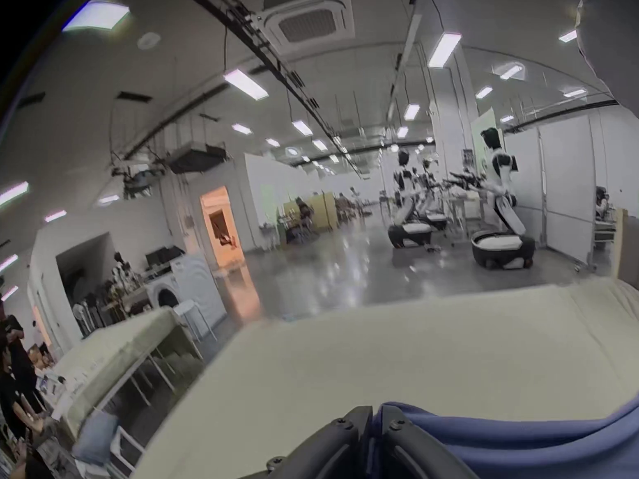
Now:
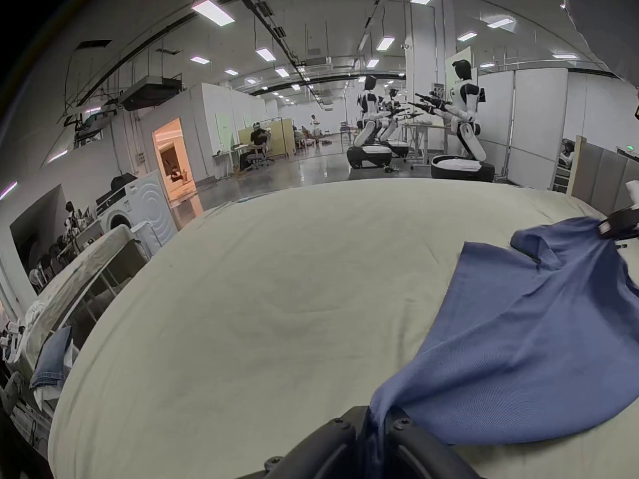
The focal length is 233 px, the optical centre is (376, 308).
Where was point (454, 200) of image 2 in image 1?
[504, 338]
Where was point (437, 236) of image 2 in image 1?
[486, 415]
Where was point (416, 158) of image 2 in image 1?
[455, 231]
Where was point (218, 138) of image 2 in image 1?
[264, 210]
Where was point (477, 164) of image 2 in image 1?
[518, 240]
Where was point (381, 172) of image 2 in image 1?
[423, 252]
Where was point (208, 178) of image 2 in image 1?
[256, 249]
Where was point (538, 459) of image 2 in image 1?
out of view
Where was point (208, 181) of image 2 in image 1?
[255, 251]
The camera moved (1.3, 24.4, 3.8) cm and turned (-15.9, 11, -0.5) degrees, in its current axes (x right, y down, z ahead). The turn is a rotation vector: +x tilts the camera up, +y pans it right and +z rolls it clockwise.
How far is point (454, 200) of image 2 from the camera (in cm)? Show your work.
Same point in image 1: (504, 338)
Lens distortion: too large to triangulate
Depth ≈ 65.2 cm
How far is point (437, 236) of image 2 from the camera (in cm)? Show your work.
Same point in image 1: (486, 415)
Lens distortion: too large to triangulate
Depth ≈ 46.1 cm
